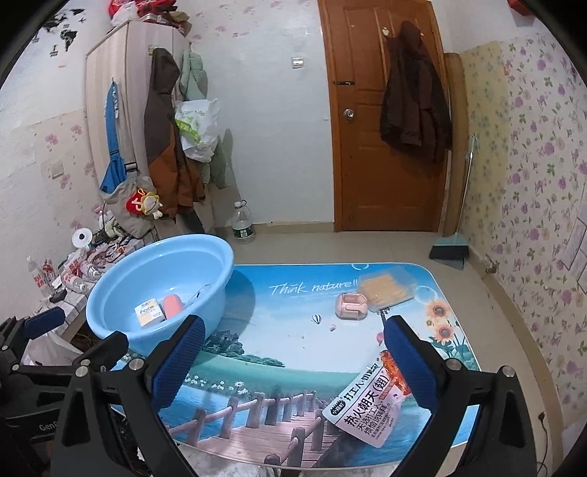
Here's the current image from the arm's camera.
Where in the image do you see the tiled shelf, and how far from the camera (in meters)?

Not visible

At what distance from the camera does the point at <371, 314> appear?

0.317 m

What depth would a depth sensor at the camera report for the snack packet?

0.191 m

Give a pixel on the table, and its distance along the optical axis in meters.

<275, 367>, 0.253 m

